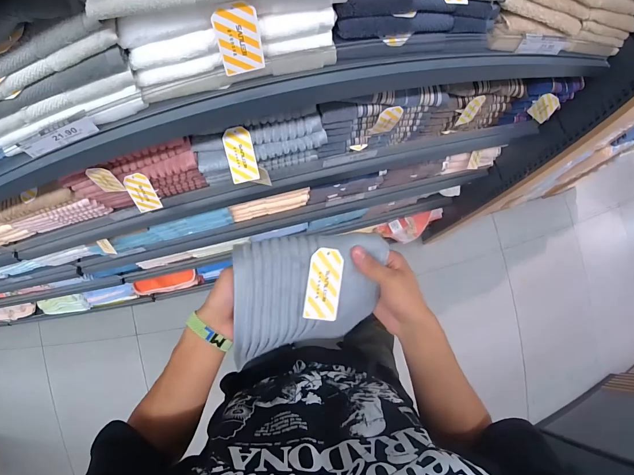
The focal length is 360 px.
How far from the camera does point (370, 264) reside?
1.383ft

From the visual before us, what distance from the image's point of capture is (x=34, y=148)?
29.4 cm

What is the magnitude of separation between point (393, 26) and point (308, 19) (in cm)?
9.8

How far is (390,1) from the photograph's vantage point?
0.288 metres

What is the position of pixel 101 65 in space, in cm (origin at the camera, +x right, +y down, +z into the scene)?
(-18.8, -15.6, 24.5)

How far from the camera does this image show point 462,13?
0.310m

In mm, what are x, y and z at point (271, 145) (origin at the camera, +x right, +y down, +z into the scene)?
(-63, -130, 487)

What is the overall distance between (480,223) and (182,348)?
1466 millimetres

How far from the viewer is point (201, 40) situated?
0.889ft

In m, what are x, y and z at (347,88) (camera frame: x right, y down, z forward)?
(0.044, -0.192, 0.429)

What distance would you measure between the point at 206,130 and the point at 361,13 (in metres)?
0.261

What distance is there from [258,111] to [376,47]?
0.615 feet

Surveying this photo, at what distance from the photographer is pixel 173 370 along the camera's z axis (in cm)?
38.3

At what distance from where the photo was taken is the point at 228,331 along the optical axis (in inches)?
16.09

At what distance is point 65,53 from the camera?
21.6cm

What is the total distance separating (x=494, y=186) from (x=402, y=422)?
828 millimetres

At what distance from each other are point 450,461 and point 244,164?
17.39 inches

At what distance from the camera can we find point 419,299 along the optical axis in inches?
16.49
